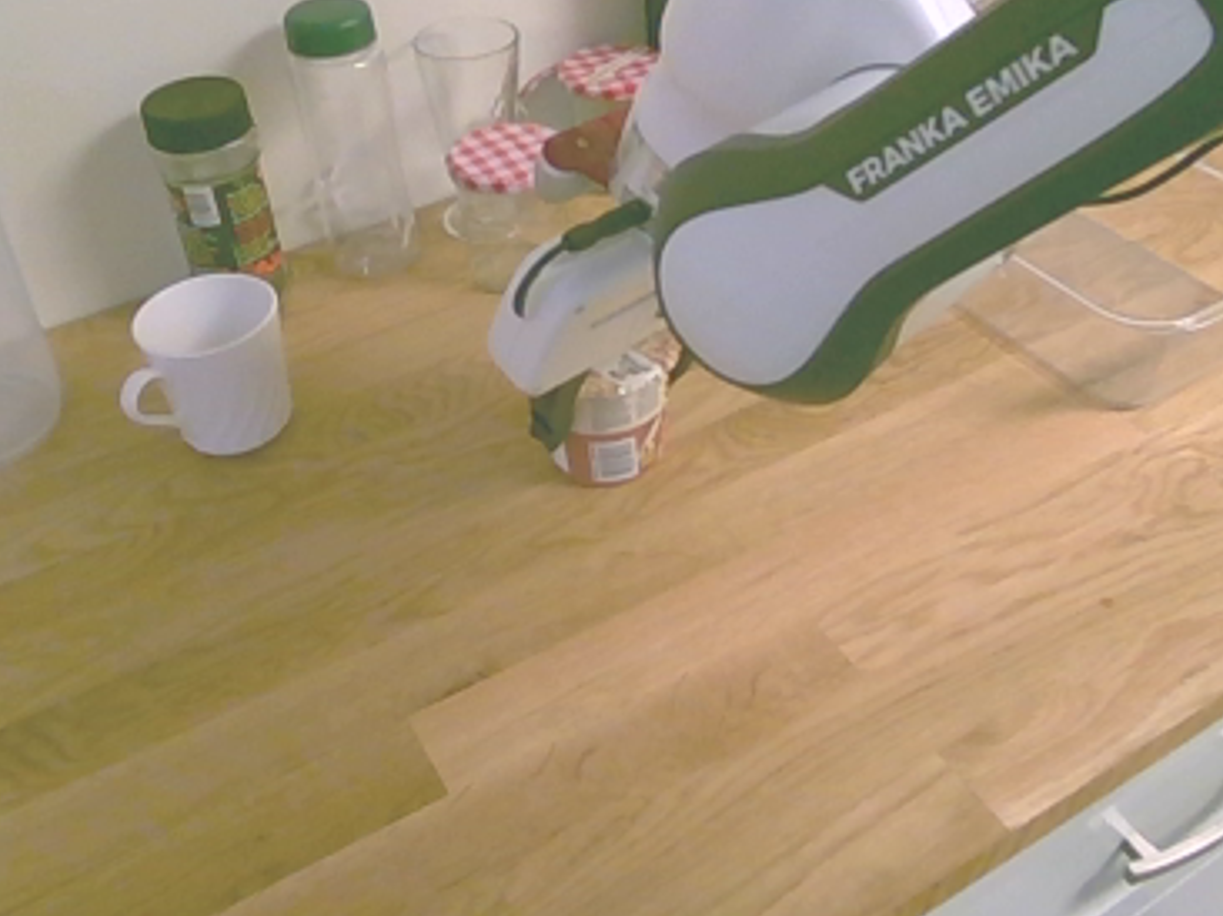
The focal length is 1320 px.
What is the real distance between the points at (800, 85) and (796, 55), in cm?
1.5
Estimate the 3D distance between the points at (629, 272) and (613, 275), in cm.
1.0
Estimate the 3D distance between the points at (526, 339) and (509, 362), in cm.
2.2
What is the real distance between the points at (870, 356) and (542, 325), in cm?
19.1
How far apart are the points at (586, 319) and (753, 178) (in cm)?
18.0
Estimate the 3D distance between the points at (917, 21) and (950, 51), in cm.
11.1
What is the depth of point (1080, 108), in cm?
35.7
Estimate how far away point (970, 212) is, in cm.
38.9
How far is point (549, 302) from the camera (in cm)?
58.1
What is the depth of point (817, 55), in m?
0.503
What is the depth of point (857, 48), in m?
0.499
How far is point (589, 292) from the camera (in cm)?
58.0
